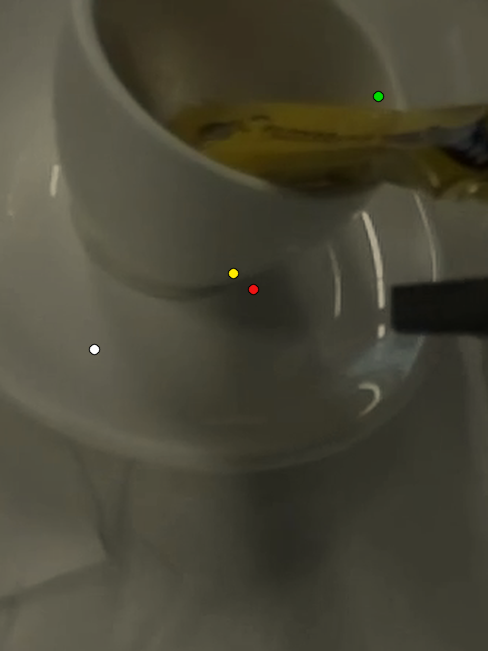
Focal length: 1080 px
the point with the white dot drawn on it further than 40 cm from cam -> no
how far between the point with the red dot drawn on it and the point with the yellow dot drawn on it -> 1.4 cm
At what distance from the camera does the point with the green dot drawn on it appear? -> 20.5 cm
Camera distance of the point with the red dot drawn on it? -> 21.4 cm
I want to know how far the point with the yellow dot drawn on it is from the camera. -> 20.0 cm
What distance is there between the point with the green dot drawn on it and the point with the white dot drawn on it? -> 7.2 cm
